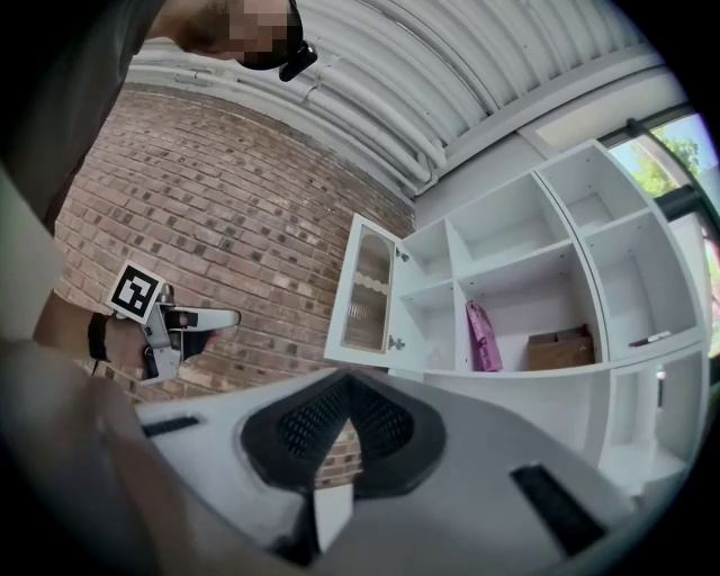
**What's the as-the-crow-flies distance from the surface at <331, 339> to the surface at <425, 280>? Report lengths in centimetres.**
64.3 centimeters.

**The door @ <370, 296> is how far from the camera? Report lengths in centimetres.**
68.3 centimeters.

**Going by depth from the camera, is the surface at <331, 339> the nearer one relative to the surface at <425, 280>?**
Yes.

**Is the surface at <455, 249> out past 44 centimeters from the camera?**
Yes.

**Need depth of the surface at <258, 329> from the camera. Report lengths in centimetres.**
53.8 centimeters.

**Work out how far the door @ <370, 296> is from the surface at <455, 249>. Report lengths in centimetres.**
39.3 centimeters.

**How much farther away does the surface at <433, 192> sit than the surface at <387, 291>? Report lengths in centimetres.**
50.0 centimeters.

